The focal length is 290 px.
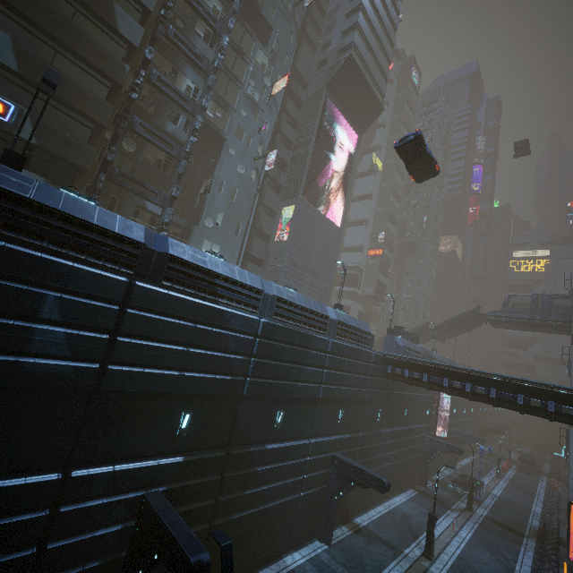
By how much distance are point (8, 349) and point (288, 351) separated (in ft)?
35.5

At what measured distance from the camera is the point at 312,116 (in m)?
34.8

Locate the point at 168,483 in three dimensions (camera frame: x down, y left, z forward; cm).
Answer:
(746, 447, 1088)

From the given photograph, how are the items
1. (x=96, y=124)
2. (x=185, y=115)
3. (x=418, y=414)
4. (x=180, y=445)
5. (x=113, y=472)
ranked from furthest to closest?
(x=418, y=414) → (x=185, y=115) → (x=96, y=124) → (x=180, y=445) → (x=113, y=472)

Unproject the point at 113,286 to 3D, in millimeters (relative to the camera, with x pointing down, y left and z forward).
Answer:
(-14, 5570, 9211)

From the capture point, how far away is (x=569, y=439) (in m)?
30.9

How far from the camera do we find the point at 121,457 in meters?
9.68

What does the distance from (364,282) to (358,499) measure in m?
42.7

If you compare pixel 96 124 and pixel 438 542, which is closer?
pixel 96 124

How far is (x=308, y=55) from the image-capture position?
37281 millimetres

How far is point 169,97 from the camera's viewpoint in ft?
69.8

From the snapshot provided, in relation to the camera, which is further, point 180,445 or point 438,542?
point 438,542

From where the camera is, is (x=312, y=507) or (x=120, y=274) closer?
(x=120, y=274)

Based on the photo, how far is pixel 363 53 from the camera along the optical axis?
117 feet

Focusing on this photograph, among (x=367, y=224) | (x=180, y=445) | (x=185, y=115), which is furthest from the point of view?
(x=367, y=224)

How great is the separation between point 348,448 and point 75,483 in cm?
1647

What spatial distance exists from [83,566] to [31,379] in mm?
6223

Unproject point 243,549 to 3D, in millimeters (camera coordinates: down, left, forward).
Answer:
(12454, 2016, 13578)

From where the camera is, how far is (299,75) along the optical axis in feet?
120

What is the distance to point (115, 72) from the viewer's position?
57.7 ft

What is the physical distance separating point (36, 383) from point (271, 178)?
99.1ft

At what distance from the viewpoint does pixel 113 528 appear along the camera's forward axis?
30.8 feet

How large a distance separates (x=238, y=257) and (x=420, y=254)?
5622cm
